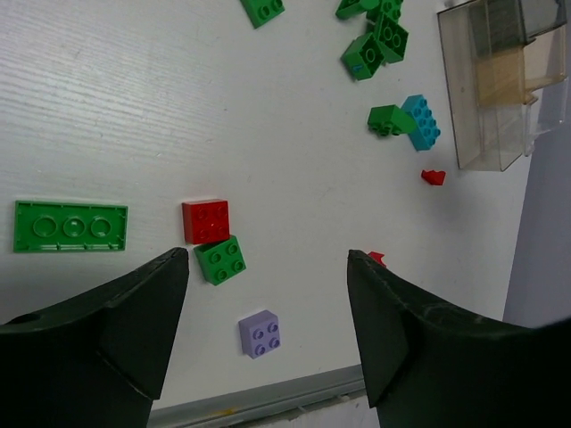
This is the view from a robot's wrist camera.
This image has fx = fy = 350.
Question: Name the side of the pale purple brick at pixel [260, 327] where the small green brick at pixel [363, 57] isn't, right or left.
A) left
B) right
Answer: A) left

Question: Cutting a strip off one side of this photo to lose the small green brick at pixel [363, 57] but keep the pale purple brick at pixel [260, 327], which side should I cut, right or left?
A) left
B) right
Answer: B) right

